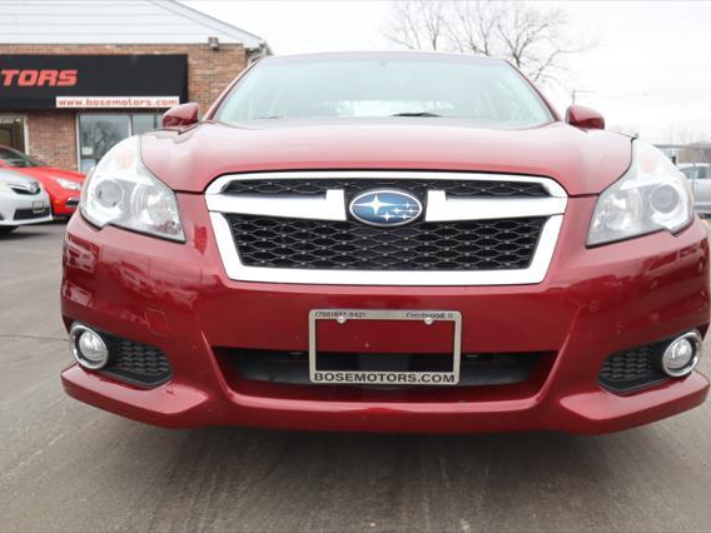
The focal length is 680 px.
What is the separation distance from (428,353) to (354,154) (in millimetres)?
580

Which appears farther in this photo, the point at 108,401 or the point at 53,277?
the point at 53,277

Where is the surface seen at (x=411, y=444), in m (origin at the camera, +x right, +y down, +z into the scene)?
(0.20, 0.64, 2.43)

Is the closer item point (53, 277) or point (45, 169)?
point (53, 277)

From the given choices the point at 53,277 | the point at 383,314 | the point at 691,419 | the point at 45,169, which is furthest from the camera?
the point at 45,169

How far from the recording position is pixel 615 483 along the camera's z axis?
7.10ft

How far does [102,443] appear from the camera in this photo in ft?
8.13

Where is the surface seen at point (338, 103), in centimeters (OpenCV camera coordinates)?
(-7, -69, 290)

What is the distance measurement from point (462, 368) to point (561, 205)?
1.70 feet

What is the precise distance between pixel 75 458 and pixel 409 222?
4.76ft

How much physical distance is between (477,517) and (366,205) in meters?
0.94

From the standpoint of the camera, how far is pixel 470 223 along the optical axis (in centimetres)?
182

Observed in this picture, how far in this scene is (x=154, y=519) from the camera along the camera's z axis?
76.1 inches

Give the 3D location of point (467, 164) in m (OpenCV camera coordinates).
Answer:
(0.31, -0.28, 1.86)

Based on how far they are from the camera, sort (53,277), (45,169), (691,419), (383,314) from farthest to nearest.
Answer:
(45,169) → (53,277) → (691,419) → (383,314)

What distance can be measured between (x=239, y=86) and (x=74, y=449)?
1.67 metres

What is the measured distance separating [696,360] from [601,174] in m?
0.62

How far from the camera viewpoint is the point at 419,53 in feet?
11.4

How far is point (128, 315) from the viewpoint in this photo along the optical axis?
190 centimetres

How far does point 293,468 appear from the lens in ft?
7.38

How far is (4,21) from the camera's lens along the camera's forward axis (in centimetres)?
1737

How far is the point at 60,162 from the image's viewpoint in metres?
17.2
